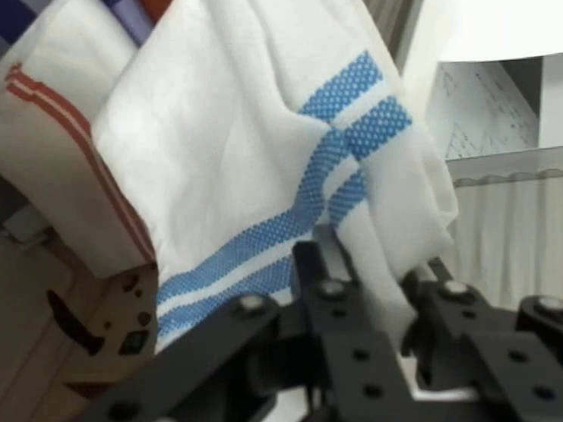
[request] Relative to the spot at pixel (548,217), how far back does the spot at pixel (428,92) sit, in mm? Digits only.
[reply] 129
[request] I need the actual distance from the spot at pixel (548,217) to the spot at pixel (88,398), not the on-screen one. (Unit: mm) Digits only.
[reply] 282
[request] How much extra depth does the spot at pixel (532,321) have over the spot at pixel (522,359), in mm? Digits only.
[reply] 24
